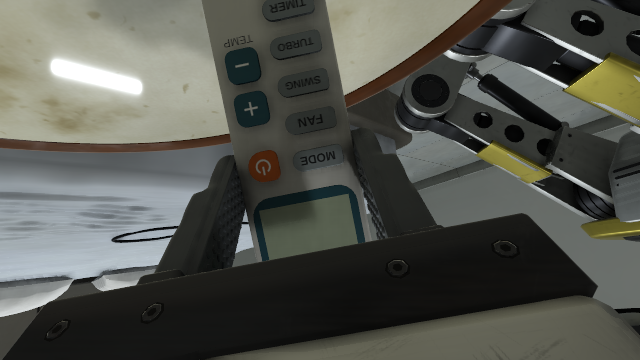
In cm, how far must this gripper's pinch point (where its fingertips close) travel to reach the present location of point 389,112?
103.3

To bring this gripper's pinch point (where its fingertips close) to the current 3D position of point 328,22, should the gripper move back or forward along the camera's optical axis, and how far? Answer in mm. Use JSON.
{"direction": "back", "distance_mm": 18}

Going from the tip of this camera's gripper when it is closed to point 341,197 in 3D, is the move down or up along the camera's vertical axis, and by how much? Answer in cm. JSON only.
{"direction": "down", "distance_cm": 1.8}

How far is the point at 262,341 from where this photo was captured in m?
0.05

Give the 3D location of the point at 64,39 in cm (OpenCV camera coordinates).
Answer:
(-15.8, -8.7, 18.7)

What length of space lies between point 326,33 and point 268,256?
0.343ft

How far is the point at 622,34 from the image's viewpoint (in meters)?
0.34

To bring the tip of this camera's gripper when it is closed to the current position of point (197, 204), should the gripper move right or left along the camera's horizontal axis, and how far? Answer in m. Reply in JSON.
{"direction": "left", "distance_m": 0.036}

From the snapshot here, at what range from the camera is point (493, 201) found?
2.70m

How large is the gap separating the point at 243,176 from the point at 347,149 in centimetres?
4.9

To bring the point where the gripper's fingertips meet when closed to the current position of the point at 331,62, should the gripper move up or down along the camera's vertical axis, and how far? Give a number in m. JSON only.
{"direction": "up", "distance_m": 0.042}

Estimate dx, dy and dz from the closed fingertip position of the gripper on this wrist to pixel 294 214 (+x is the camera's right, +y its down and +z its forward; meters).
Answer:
(-0.001, 0.026, -0.013)

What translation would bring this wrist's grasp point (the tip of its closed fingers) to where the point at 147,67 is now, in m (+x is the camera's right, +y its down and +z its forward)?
(-0.116, -0.072, 0.070)

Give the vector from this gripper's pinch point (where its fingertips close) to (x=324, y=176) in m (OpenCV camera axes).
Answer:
(0.013, 0.009, -0.014)

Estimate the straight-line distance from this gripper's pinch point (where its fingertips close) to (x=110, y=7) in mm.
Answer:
140

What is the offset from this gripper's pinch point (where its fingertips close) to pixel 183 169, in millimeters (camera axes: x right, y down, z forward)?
(-243, -9, 410)

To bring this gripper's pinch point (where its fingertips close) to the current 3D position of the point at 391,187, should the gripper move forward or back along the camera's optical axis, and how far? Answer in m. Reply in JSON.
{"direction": "back", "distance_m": 0.051}

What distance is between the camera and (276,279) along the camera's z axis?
0.06 m

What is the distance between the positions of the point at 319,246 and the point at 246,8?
4.42 inches

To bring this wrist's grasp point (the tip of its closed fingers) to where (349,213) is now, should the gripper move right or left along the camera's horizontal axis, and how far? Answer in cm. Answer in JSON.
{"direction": "right", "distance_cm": 2.4}
